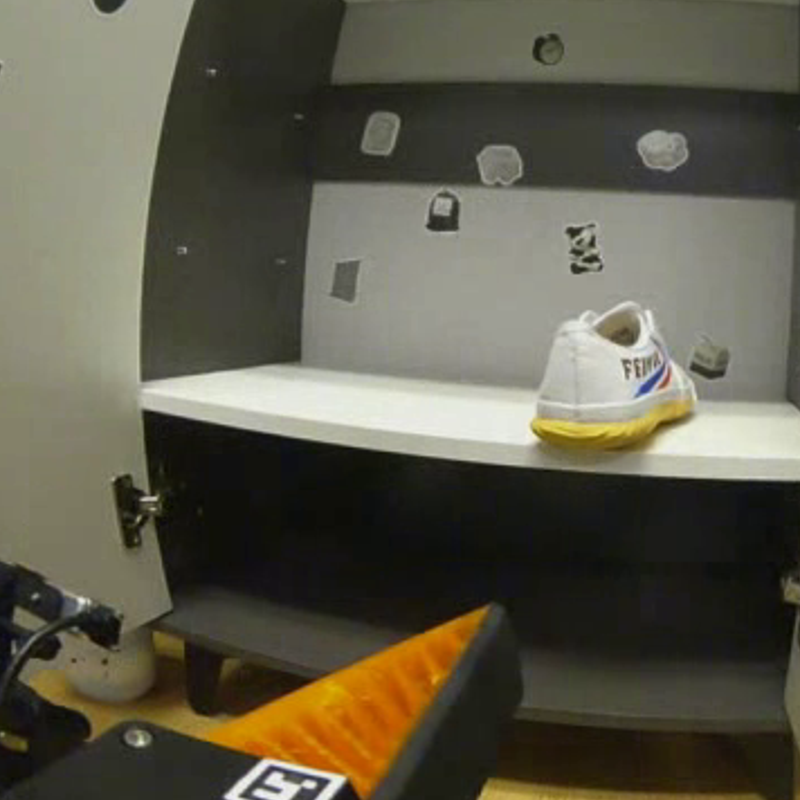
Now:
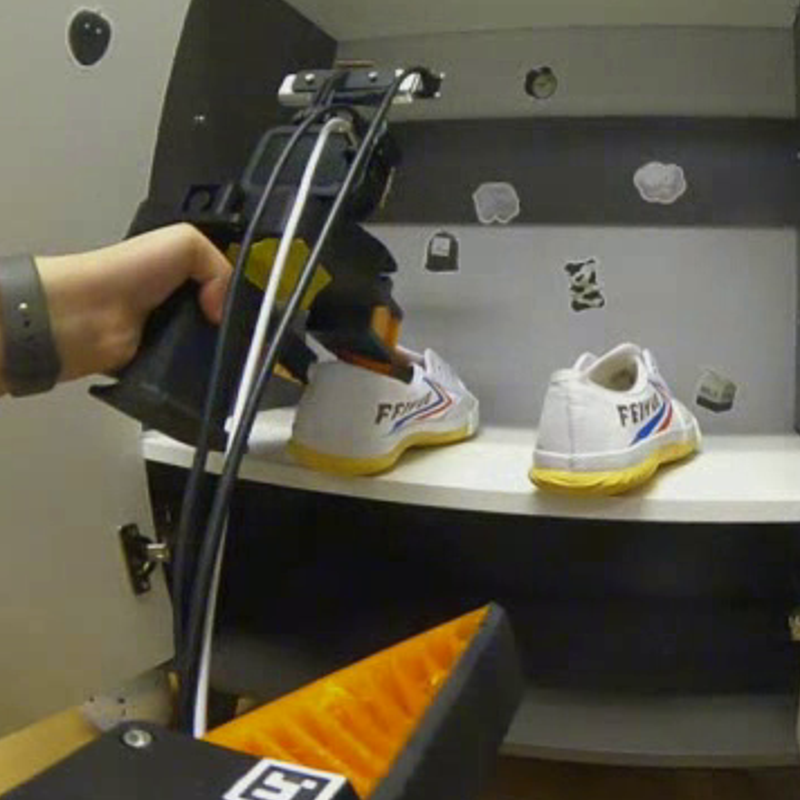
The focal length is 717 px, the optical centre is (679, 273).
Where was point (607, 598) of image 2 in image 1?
[595, 561]
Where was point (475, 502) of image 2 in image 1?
[475, 453]
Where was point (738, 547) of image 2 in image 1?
[732, 506]
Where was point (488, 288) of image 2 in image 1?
[488, 249]
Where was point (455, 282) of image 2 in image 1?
[455, 241]
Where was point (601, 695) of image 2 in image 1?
[589, 654]
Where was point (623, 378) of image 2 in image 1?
[626, 335]
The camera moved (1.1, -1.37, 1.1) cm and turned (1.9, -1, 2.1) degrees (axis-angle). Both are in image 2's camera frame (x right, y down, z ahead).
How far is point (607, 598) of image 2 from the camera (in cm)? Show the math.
Match in image 1: (595, 561)
Lens distortion: too large to triangulate
Depth by eye ≈ 62.9 cm
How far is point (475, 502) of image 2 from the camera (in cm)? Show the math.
Match in image 1: (475, 453)
Lens distortion: too large to triangulate
Depth by eye ≈ 39.9 cm
